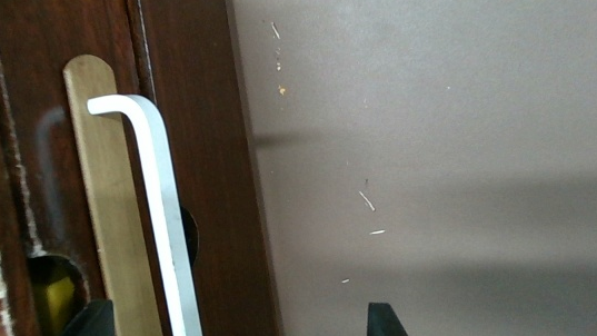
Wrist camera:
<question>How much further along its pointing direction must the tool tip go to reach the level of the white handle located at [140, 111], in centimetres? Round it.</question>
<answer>The forward offset of the white handle located at [140, 111] from the gripper's fingertips along the gripper's pointing direction is 3 centimetres.</answer>
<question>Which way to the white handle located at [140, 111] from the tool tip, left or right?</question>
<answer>To center on the white handle located at [140, 111], the arm must translate left.</answer>
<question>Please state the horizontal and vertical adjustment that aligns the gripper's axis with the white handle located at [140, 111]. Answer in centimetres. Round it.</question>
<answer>In the gripper's own frame, pointing the fingers straight at the white handle located at [140, 111] calls for a shift of 5 centimetres left and 8 centimetres up.</answer>
